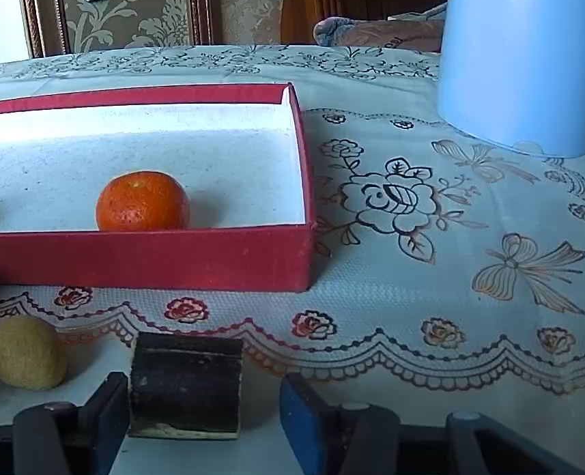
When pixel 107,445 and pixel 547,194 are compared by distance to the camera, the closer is pixel 107,445.
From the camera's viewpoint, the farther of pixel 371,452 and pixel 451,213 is pixel 451,213.
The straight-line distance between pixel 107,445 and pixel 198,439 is 6 centimetres.
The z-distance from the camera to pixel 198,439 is 15 centimetres.
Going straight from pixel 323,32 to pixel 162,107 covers 89 centimetres.
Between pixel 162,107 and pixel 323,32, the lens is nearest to pixel 162,107.
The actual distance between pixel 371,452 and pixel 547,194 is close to 28 centimetres.
